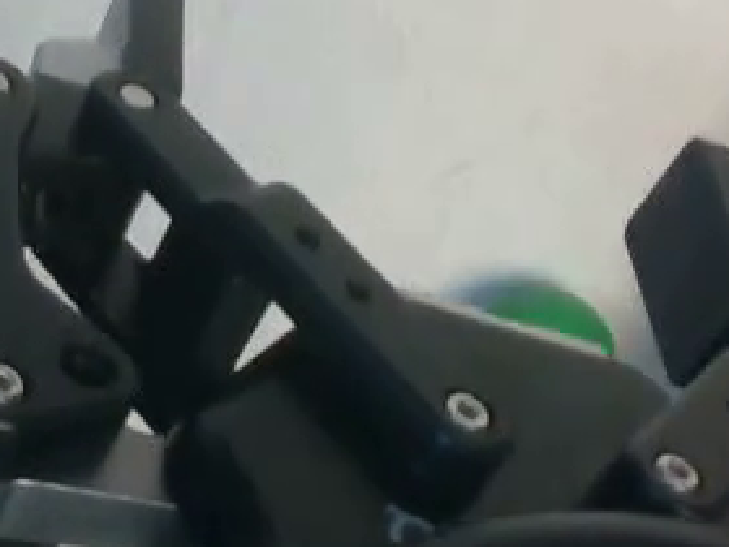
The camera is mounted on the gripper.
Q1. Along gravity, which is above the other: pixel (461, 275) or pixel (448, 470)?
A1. Pixel (448, 470) is higher.

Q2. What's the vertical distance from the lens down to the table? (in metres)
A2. It's 0.382 m up.

